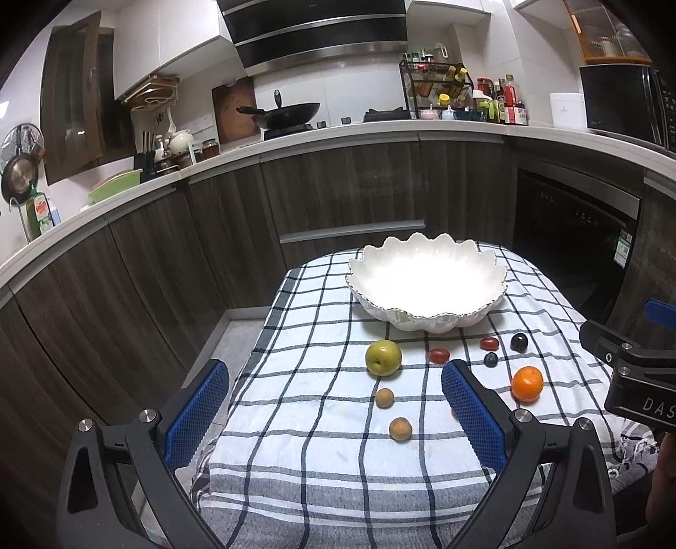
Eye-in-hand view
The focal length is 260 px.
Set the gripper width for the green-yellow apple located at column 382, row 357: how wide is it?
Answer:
Around 4.7 cm.
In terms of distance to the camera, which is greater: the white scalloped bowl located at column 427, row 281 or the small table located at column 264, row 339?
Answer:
The white scalloped bowl.
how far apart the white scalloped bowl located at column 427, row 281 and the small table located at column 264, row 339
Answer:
Around 32.6 cm.
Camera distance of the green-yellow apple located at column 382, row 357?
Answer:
Around 30.9 cm.
